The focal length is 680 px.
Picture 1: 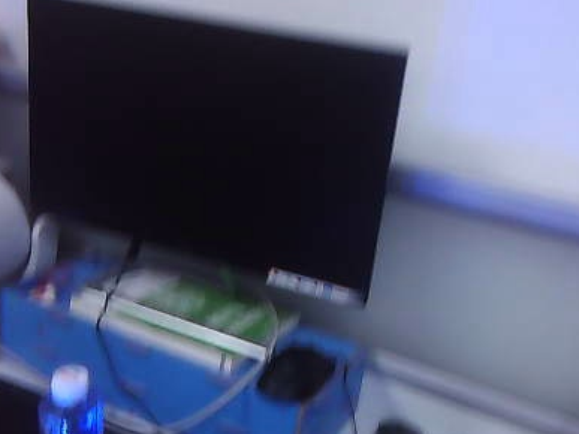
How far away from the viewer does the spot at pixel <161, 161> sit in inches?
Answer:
36.5
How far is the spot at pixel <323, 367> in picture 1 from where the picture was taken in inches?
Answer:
33.2
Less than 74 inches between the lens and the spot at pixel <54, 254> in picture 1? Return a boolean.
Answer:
true
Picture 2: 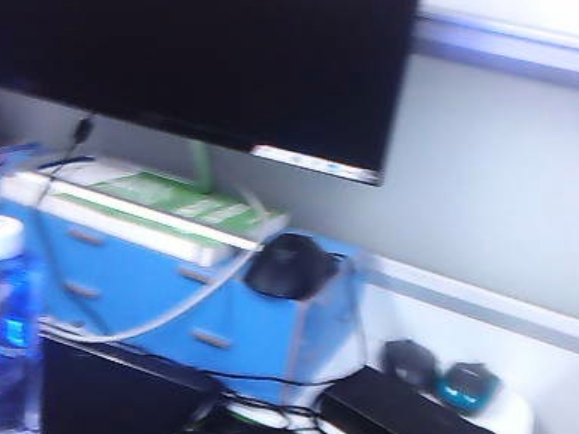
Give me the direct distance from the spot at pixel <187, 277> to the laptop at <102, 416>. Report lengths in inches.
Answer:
6.1
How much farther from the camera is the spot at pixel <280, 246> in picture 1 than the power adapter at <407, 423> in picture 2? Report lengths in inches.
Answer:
10.5
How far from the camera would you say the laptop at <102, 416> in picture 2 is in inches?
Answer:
22.2
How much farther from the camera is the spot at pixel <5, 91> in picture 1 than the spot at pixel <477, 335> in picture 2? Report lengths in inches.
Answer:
16.3
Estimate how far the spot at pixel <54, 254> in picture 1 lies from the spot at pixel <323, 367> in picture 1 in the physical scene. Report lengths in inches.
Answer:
21.1
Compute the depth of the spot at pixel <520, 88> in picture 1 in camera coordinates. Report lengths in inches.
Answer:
31.1
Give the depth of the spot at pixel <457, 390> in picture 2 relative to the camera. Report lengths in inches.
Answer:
27.1
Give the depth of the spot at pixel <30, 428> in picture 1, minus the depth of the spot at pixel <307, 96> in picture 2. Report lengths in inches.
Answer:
5.7
